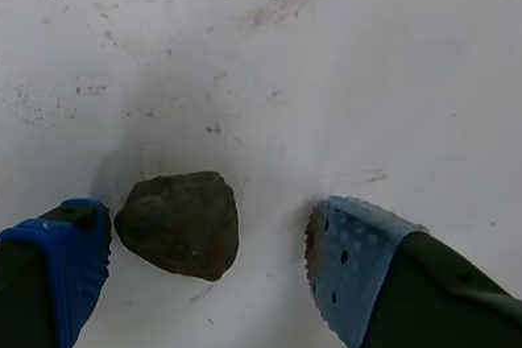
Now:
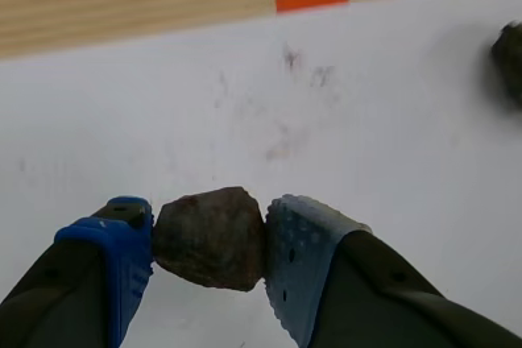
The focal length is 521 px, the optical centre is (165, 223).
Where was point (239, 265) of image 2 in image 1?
moved
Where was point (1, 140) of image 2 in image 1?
out of view
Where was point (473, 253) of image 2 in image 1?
out of view
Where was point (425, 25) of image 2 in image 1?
out of view
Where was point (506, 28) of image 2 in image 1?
out of view
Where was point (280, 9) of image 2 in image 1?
out of view
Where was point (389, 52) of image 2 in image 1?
out of view
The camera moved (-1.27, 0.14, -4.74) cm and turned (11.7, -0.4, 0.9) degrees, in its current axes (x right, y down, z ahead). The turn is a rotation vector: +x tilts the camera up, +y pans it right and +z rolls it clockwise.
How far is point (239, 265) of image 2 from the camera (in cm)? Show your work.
In image 1: it moved, so can't triangulate
Depth: about 14.5 cm
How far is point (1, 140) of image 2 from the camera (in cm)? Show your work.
In image 1: out of view, so can't triangulate
Depth: about 15.2 cm
